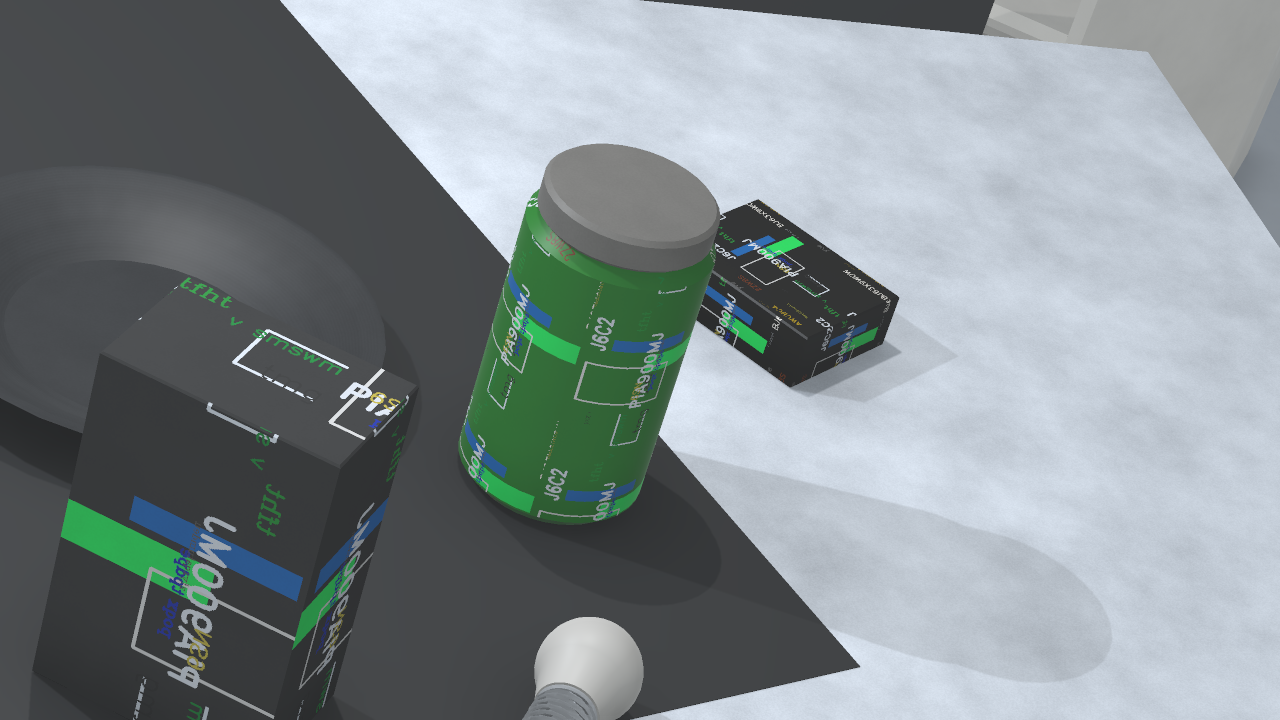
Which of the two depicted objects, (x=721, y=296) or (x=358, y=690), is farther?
(x=721, y=296)

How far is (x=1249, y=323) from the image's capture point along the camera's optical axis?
172.5 cm

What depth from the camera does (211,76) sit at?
1.659 metres

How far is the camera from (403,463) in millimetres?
1448

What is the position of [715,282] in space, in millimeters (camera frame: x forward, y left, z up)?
(1581, -34, 35)

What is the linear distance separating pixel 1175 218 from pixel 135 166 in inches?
21.56

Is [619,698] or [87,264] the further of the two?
[87,264]

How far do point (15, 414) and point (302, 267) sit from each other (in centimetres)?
16.3

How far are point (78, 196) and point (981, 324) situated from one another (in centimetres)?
43.4

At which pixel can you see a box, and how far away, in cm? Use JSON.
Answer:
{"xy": [790, 297], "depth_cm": 157.9}

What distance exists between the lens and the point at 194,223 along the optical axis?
1.526m

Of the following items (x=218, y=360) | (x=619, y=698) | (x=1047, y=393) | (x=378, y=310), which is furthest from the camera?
(x=1047, y=393)

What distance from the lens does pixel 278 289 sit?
151.0 cm

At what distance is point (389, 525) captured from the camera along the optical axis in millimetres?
1412

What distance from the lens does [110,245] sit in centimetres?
151.0

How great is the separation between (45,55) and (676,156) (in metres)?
0.310

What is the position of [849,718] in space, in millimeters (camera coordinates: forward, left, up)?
(1388, -83, -143)

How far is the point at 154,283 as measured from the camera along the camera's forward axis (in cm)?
150.0
